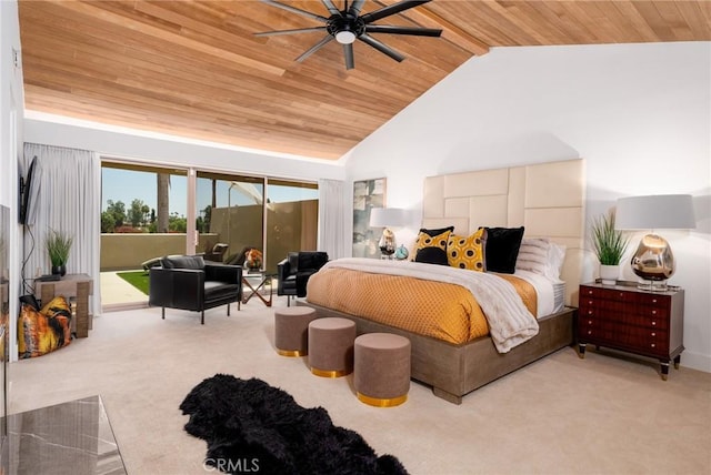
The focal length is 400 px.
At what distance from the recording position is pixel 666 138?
3562 mm

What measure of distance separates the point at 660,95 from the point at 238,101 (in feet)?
14.8

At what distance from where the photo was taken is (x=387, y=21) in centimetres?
397

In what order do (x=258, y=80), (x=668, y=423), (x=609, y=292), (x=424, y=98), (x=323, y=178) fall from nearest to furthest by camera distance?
(x=668, y=423)
(x=609, y=292)
(x=258, y=80)
(x=424, y=98)
(x=323, y=178)

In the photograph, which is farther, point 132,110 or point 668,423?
point 132,110

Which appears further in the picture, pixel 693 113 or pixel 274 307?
pixel 274 307

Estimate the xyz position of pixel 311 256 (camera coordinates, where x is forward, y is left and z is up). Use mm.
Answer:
(5871, 646, -286)

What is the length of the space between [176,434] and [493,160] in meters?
4.38

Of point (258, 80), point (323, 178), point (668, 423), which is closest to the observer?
point (668, 423)

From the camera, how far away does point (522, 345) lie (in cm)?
318

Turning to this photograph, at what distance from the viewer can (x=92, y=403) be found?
2541mm

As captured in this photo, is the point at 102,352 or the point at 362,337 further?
the point at 102,352

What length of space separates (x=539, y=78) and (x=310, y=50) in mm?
2687

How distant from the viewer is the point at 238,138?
597 centimetres

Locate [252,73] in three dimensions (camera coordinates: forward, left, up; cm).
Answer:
(456, 118, 187)

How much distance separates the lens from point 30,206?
3943 millimetres

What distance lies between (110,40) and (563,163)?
4607 millimetres

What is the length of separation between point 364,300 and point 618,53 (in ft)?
11.2

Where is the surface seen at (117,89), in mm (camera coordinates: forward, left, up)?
(4406, 2634, 1639)

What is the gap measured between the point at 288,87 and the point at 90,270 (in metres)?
3.33

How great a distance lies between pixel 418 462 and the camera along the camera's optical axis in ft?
6.53

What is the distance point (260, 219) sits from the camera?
6.77m

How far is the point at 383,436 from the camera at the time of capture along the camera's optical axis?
2215 millimetres
